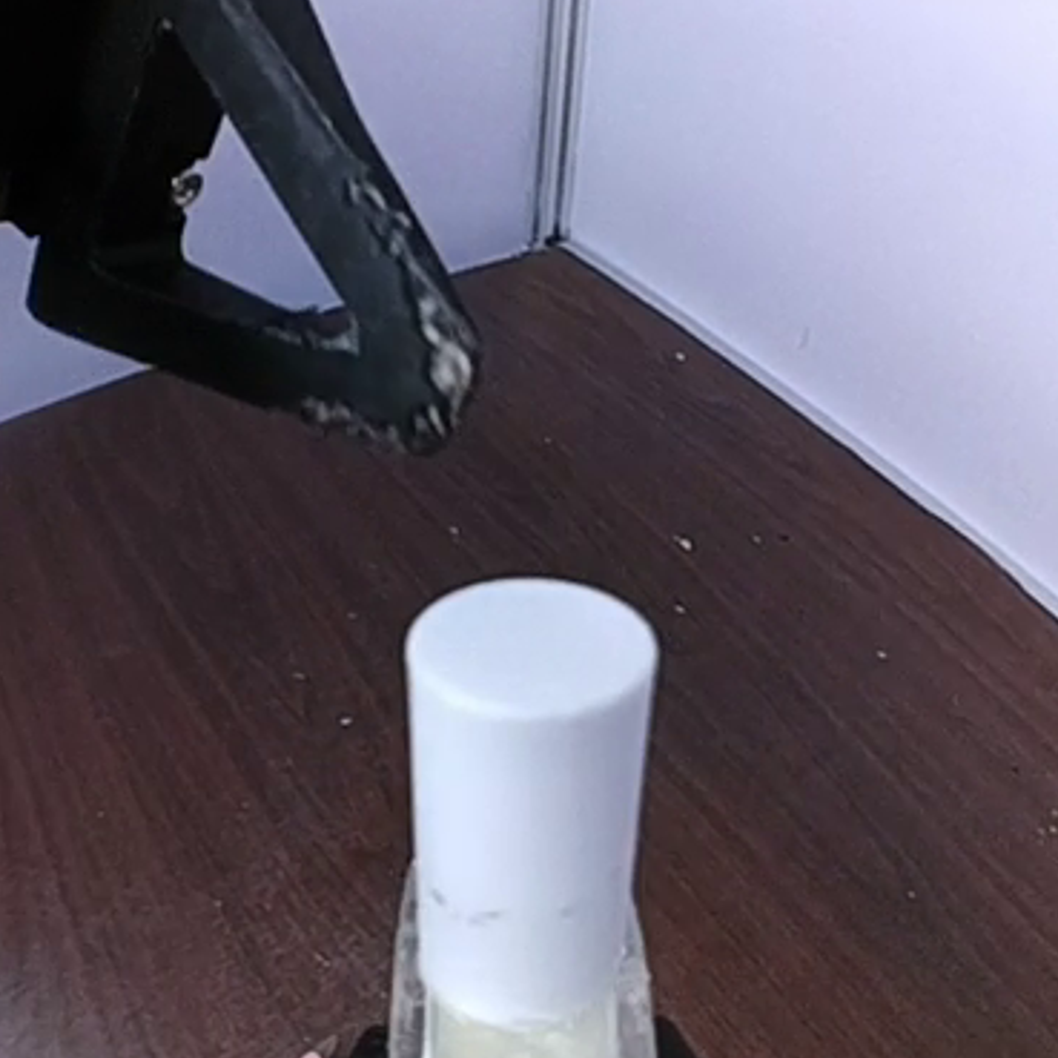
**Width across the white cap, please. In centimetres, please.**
1.5 cm

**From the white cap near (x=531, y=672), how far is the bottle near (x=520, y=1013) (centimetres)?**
2.8 cm

